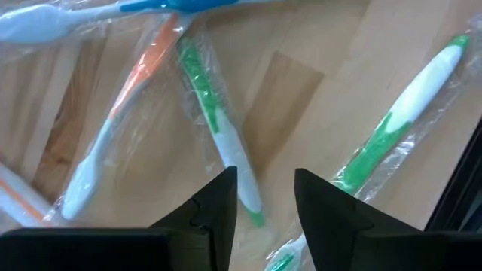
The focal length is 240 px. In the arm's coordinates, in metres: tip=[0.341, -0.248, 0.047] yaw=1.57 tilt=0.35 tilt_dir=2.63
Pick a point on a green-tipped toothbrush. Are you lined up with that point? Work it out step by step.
Green-tipped toothbrush: at (231, 150)
Spot straight below the gripper: (254, 171)
Error right in the picture ~ -0.012 m
Error up in the picture ~ 0.011 m
Picture right, in the arm's axes = (cos(yaw), sin(yaw)) = (cos(1.57), sin(1.57)) = (0.001, 1.000)
Picture up, in the arm's axes = (-sin(yaw), cos(yaw)) = (-1.000, 0.001)
Move = error right * picture right + error up * picture up = -0.012 * (0.001, 1.000) + 0.011 * (-1.000, 0.001) = (-0.011, -0.012) m
Target = tip + move = (0.341, -0.248) + (-0.011, -0.012) = (0.330, -0.260) m
Length of the move = sqrt((-0.011)**2 + (-0.012)**2) = 0.016 m
Lined up (within 0.02 m)? 0.016 < 0.02, so yes
